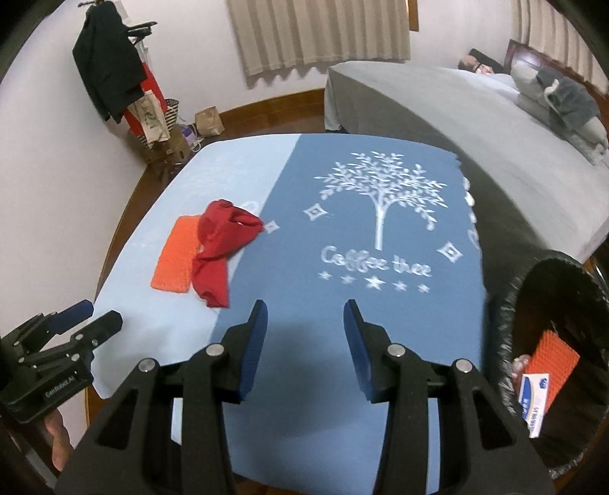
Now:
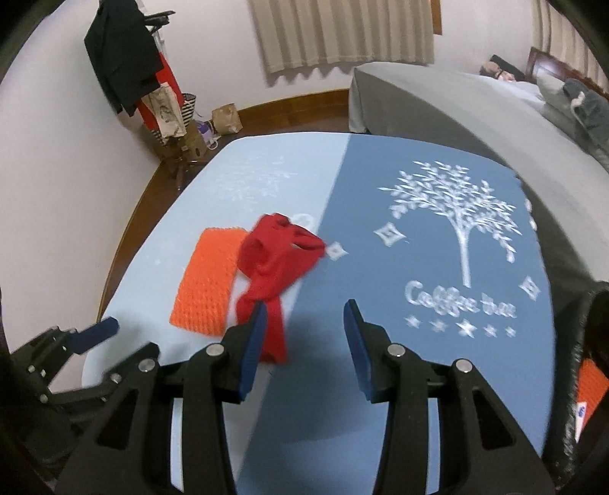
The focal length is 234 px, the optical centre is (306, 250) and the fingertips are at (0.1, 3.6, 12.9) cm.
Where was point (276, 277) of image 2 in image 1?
[219, 242]
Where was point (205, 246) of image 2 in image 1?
[178, 230]
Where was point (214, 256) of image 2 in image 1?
[183, 236]
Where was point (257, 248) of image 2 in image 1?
[207, 224]
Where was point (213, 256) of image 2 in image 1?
[183, 236]
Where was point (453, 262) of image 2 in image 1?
[368, 231]
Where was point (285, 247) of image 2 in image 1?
[226, 222]
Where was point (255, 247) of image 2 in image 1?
[206, 223]
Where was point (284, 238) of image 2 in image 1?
[225, 215]
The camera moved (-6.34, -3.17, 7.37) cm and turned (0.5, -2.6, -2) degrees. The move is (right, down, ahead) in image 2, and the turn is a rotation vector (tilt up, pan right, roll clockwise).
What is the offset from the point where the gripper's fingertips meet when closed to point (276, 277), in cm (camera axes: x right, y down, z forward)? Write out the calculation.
Match in image 1: (219, 242)
Lens distortion: too large to triangulate
Depth by eye: about 18.2 cm
Right of the camera = (x - centre x) * depth / focal length = (276 - 306) * 18.2 / 234 = -2.3 cm
Down from the camera = (y - centre y) * depth / focal length = (277 - 250) * 18.2 / 234 = 2.1 cm
Offset = (right, down, depth) - fingertips = (-2.3, 2.1, 18.2) - (0.1, 3.6, 12.9) = (-2.4, -1.5, 5.3) cm
Between the fingers? no
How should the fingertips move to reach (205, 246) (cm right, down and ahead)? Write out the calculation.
Match in image 1: (178, 230)
Lens distortion: too large to triangulate
Depth by eye: about 26.3 cm
Right of the camera: about -12.1 cm
Down from the camera: about -0.5 cm
Offset = (right, down, depth) - fingertips = (-12.1, -0.5, 26.3) - (0.1, 3.6, 12.9) = (-12.2, -4.1, 13.4) cm
Between the fingers? no
